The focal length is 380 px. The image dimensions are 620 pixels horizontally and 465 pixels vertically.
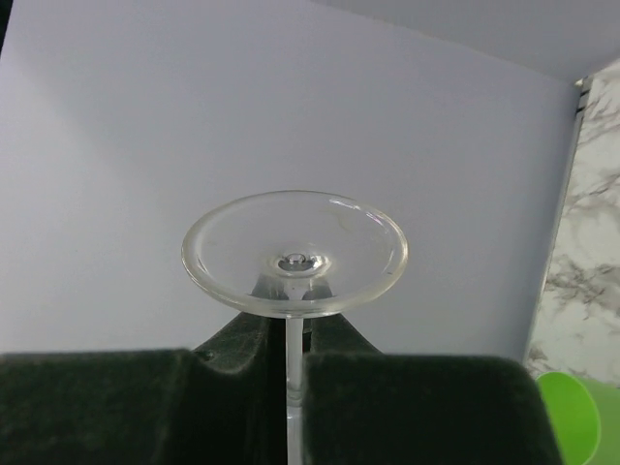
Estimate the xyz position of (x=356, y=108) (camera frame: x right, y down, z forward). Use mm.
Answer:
(73, -213, 633)

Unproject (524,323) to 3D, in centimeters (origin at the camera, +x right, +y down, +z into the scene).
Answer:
(37.1, 15.4, 65.9)

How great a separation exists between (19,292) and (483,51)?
0.849m

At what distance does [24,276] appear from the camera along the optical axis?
1.822 ft

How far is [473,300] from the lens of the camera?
0.658 m

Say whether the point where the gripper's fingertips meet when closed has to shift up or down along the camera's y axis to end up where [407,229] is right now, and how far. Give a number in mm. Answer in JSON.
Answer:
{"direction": "up", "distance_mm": 30}

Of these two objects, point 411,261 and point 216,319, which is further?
point 411,261

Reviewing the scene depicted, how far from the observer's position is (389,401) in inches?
1.20

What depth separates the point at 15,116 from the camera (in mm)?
555

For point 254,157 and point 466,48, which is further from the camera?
point 466,48

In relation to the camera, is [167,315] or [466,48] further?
[466,48]

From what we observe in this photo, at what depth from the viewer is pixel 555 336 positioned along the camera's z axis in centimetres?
57.4

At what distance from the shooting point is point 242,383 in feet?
0.149

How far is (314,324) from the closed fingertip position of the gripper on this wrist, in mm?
56

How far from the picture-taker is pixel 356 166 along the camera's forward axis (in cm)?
63.2

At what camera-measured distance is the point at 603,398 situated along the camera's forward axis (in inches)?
12.92

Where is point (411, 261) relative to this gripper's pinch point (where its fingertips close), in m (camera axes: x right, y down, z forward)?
(0.172, 0.024, 0.495)

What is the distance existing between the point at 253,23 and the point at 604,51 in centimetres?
56.1

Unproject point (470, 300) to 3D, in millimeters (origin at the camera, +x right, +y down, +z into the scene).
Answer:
(274, 114, 658)

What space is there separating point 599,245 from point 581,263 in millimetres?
36

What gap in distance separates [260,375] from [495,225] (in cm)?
68.9

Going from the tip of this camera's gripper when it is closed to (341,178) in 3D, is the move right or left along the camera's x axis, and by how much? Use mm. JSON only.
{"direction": "right", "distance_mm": 53}

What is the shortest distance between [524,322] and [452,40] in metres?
0.507

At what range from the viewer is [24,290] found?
555mm

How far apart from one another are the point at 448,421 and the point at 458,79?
28.89 inches
